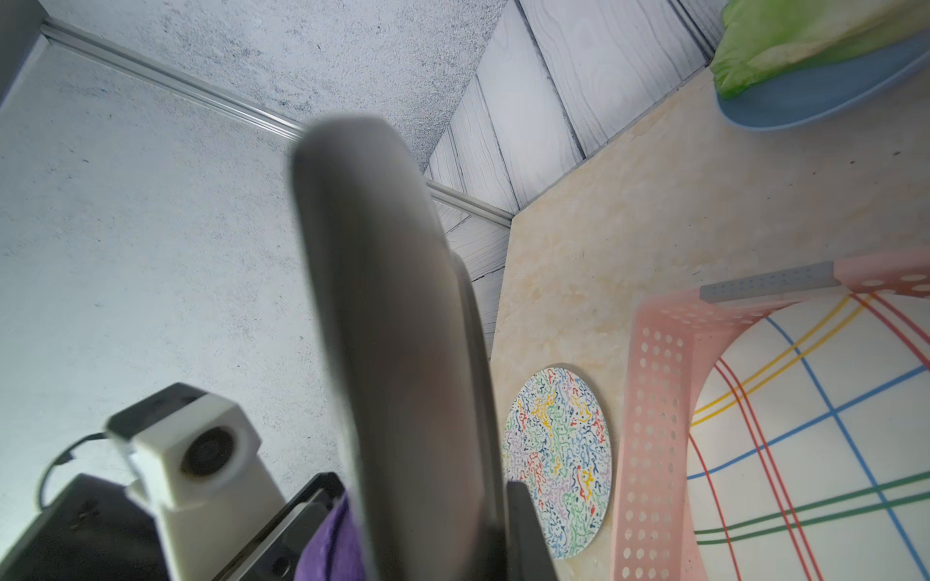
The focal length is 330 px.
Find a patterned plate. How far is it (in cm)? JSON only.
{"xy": [557, 440], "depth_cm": 49.9}
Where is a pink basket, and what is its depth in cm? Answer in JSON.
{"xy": [686, 329], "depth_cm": 34.1}
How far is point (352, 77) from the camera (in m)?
0.554
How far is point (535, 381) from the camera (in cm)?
57.5
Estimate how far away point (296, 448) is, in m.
0.625
